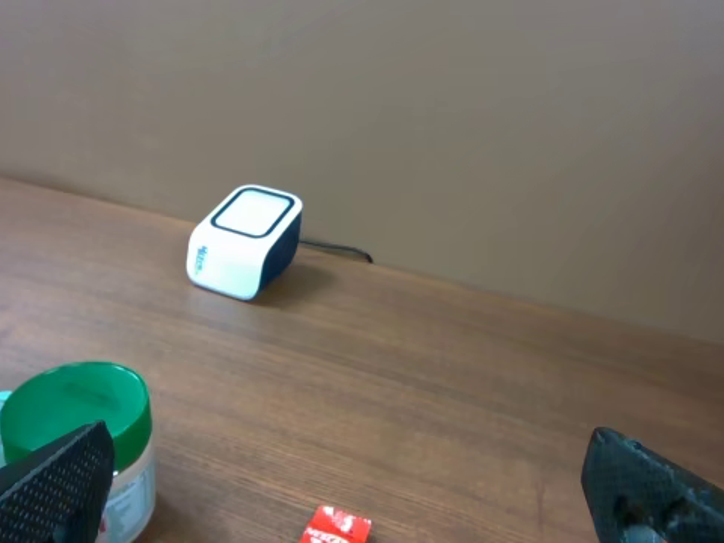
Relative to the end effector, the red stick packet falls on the left.
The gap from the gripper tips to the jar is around 20.4 centimeters.
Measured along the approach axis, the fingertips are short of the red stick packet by 13.0 centimeters.
